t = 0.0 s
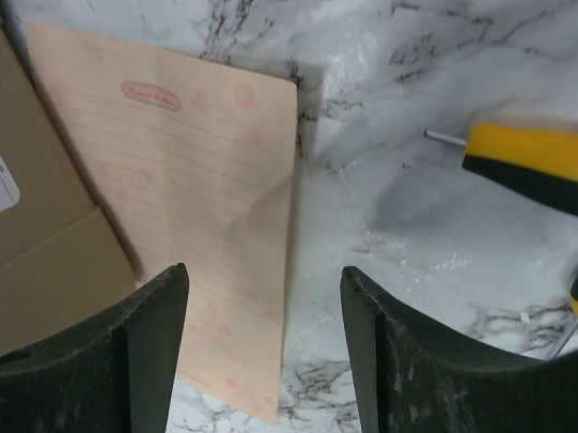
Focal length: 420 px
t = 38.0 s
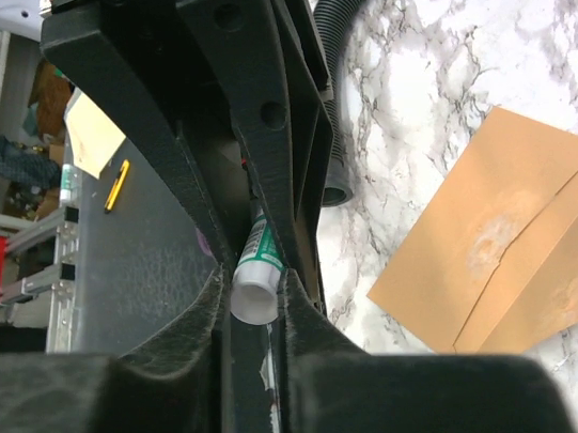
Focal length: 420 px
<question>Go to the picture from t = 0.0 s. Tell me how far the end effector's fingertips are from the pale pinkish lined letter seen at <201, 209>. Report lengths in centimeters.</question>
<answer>6.0 cm</answer>
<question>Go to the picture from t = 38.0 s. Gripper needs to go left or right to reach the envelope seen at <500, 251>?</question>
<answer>right</answer>
